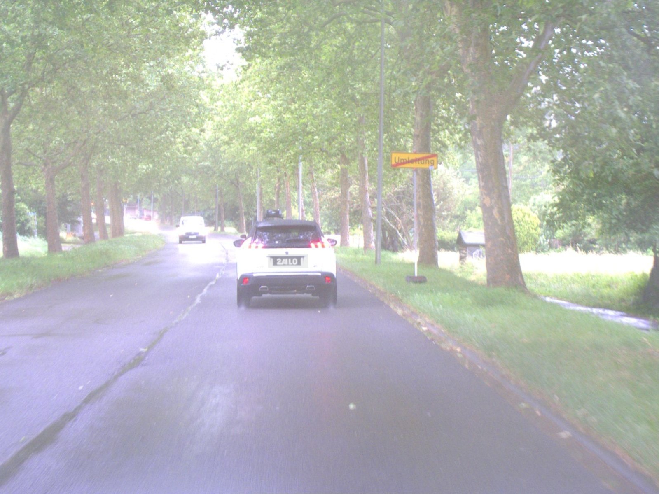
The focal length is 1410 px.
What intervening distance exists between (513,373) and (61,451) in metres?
5.52

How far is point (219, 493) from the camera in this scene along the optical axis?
8042mm

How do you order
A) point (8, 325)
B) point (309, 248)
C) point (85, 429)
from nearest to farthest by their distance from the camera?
point (85, 429) → point (8, 325) → point (309, 248)

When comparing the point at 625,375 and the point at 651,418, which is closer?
the point at 651,418

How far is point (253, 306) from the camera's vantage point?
23796 millimetres

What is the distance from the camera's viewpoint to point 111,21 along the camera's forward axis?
1670 inches

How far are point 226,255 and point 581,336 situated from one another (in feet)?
29.1

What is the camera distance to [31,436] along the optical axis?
10047 millimetres

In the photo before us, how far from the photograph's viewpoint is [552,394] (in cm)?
1187

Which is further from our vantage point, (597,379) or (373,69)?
(373,69)

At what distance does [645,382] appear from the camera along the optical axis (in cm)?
1195

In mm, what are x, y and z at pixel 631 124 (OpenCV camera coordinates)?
(6046, -2441, 28294)

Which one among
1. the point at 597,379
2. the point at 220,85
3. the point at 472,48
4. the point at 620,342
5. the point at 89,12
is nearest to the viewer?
the point at 597,379

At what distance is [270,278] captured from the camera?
77.7ft

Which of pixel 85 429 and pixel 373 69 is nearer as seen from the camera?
pixel 85 429

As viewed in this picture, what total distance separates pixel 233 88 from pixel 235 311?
168 ft

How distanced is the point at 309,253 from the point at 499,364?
9358 mm

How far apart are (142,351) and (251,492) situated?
29.7ft

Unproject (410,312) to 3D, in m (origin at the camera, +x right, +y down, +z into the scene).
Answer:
(1.31, 1.06, 23.01)

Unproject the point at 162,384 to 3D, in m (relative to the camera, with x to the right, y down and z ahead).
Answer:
(-1.57, 1.29, 13.28)

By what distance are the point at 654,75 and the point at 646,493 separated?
58.3ft

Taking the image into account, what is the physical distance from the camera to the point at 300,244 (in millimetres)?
23763

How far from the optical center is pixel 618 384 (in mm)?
11850
